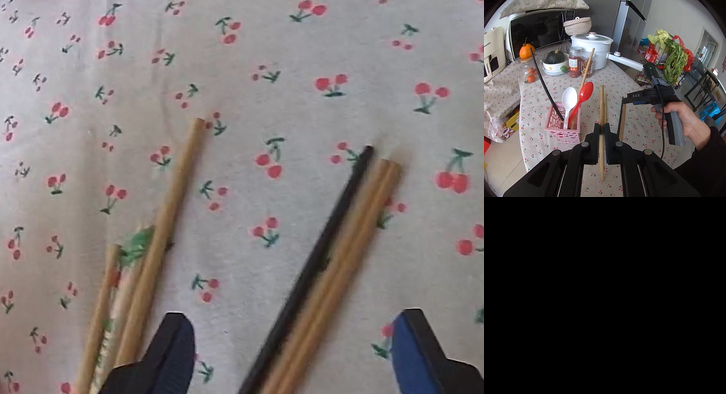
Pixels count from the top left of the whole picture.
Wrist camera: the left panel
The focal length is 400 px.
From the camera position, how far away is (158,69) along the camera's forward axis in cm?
24.3

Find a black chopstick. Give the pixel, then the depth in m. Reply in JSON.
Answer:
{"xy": [293, 307], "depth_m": 0.174}

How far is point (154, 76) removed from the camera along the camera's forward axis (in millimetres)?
242

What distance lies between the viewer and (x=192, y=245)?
0.664 feet

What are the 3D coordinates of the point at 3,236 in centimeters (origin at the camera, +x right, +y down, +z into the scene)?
(-13.9, 2.3, 25.0)

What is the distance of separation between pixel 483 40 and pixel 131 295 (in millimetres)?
191

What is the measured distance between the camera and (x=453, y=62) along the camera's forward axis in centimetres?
18.2

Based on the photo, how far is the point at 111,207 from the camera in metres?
0.23

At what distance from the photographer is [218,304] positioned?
0.620ft

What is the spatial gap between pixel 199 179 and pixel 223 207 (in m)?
0.02

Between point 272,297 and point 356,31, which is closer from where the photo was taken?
point 272,297

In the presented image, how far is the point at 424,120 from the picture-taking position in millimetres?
180

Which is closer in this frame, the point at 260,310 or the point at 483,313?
the point at 483,313

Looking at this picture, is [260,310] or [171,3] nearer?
[260,310]

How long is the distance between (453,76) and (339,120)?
0.05 m

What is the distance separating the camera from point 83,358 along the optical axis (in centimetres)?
20.3

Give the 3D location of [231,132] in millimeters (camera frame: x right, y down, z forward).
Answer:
(-5, -29, 213)

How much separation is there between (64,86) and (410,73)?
0.20 meters
